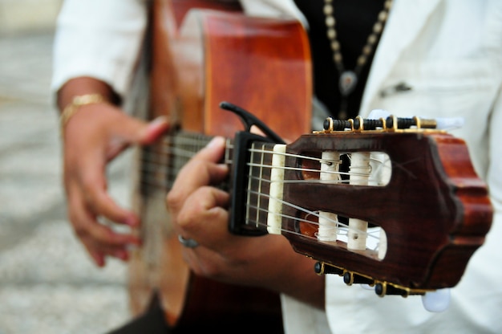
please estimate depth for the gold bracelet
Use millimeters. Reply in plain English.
The gold bracelet sits 1013 mm from the camera.

